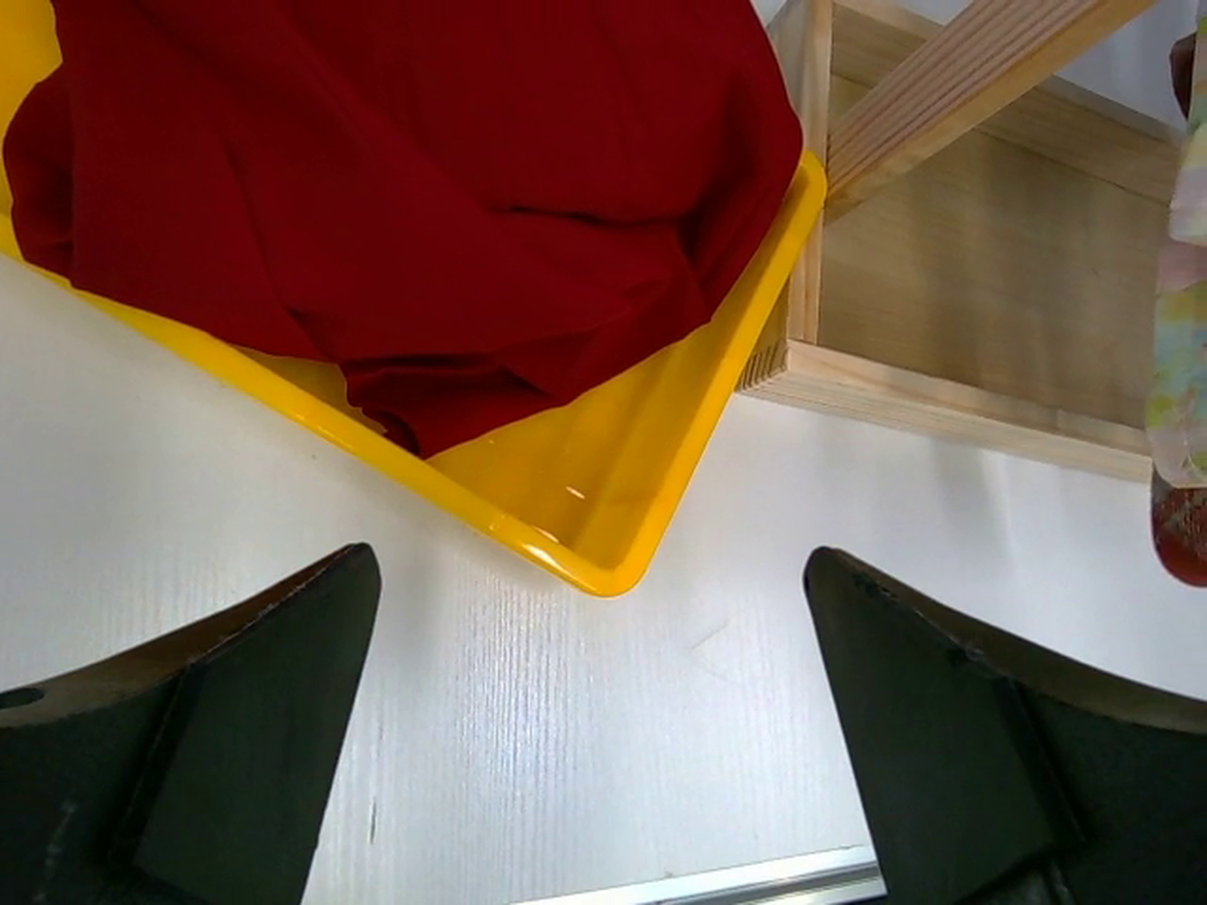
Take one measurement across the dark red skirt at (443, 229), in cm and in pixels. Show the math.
Actual span: about 29.2 cm
Edge pixels: (14, 229), (768, 229)
Span in the image = 768 - 14 = 754 px
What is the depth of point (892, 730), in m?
0.105
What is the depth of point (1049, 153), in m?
0.501
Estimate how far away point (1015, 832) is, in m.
0.075
